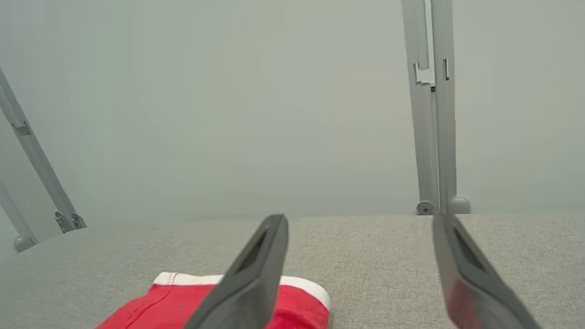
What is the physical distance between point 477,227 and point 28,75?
1.071m

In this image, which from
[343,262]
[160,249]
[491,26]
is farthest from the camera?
[491,26]

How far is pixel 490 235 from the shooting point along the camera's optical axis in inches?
13.32

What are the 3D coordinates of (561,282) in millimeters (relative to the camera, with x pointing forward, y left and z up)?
(252, -214, -93)

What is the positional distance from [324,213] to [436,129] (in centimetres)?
30.1

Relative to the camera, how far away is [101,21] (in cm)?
82.9

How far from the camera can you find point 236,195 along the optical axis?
2.855 feet

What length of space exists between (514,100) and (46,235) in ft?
4.010

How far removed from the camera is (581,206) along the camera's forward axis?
1.905 ft

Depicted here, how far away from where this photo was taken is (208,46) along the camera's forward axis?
0.754 metres

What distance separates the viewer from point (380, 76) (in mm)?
642

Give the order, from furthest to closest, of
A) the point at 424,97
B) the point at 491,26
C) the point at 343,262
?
the point at 424,97 > the point at 491,26 > the point at 343,262

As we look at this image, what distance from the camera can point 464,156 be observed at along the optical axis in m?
0.639

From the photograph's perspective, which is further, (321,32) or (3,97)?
(3,97)

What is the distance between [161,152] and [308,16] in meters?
0.476

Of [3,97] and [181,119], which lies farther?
[3,97]

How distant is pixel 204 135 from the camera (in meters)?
0.839

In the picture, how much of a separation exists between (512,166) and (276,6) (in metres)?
0.511

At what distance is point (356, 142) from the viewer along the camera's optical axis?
0.705 metres

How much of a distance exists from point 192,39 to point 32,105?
20.92 inches

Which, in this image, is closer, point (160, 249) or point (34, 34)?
point (160, 249)

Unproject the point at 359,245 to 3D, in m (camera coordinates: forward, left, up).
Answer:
(0.377, -0.072, -0.086)

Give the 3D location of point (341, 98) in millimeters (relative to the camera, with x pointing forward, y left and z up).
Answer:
(686, -94, 123)
